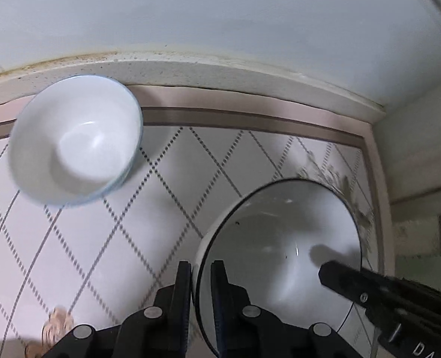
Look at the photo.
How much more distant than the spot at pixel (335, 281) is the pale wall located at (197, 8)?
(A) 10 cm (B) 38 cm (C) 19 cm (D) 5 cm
(D)
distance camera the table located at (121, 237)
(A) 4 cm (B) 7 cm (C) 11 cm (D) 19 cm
(D)
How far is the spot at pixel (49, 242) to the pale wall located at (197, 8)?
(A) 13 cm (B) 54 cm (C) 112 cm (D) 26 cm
(D)
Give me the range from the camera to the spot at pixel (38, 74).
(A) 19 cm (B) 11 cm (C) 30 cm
(A)
